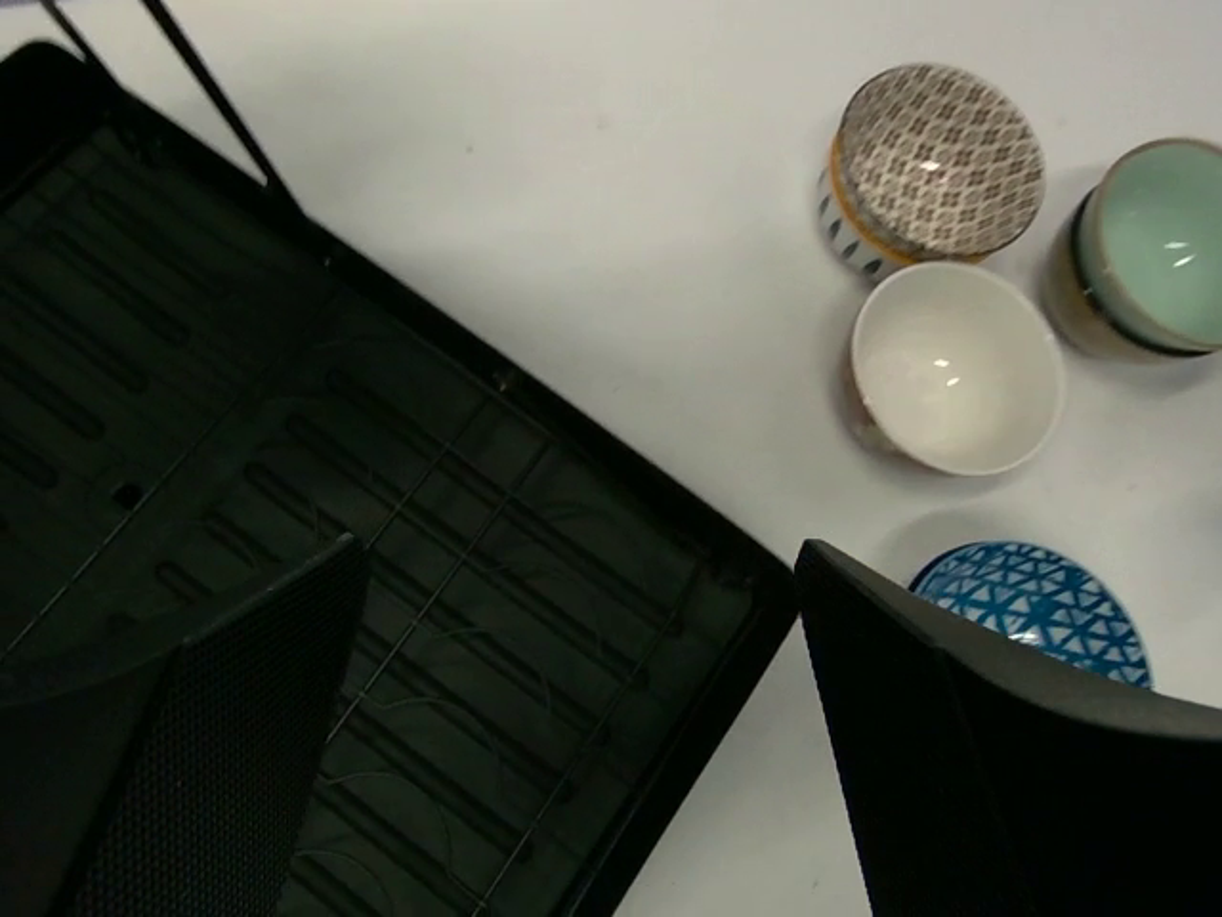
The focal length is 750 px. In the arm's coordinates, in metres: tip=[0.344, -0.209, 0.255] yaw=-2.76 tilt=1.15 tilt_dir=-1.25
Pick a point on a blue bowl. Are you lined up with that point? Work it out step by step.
Blue bowl: pixel (1032, 602)
Where the gripper would land if lowered straight down: (533, 619)
Offset right in the picture ≈ 0.253 m
Offset up in the picture ≈ 0.012 m
Picture right, in the arm's axes = (cos(yaw), sin(yaw)) = (cos(-2.76), sin(-2.76)) = (-0.928, -0.372)
Picture up, in the arm's axes = (-sin(yaw), cos(yaw)) = (0.372, -0.928)
Move = offset right × picture right + offset up × picture up = 0.253 × (-0.928, -0.372) + 0.012 × (0.372, -0.928) = (-0.230, -0.105) m
Goal = tip + move = (0.344, -0.209) + (-0.230, -0.105) = (0.114, -0.314) m
Distance to move = √((-0.230)² + (-0.105)²) = 0.253 m
Lined up (within 0.02 m)? 0.253 ≥ 0.02, so no
